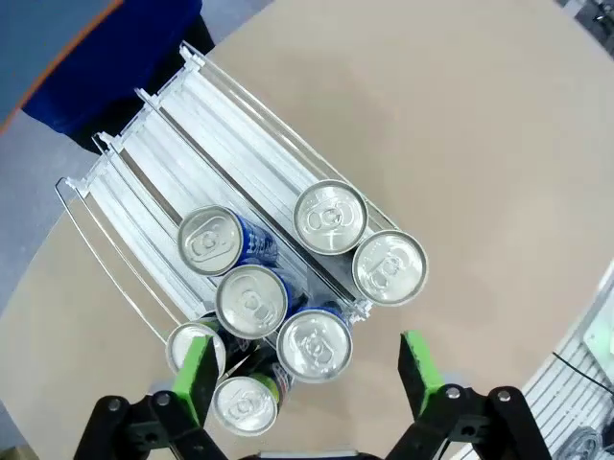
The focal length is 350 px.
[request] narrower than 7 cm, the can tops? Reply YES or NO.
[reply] YES
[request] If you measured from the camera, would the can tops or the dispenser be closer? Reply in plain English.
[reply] In the comparison between the can tops and the dispenser, the closer to the camera is the can tops.
